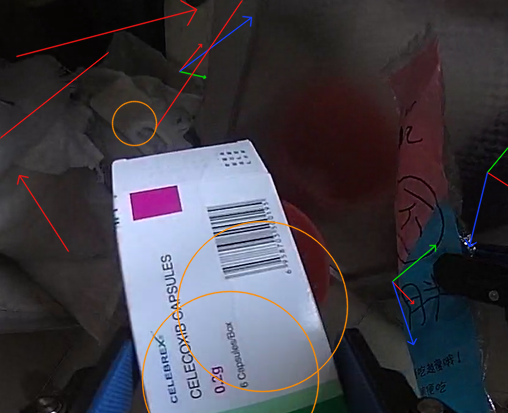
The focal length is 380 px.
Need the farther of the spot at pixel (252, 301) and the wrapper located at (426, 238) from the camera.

the wrapper located at (426, 238)

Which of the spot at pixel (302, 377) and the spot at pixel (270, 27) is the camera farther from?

the spot at pixel (270, 27)

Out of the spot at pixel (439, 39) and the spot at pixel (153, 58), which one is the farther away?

the spot at pixel (153, 58)

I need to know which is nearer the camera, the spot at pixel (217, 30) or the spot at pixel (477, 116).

the spot at pixel (477, 116)

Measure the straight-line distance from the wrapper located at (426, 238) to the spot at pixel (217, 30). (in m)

about 0.280 meters

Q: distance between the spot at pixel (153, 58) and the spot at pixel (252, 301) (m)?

about 0.400 meters

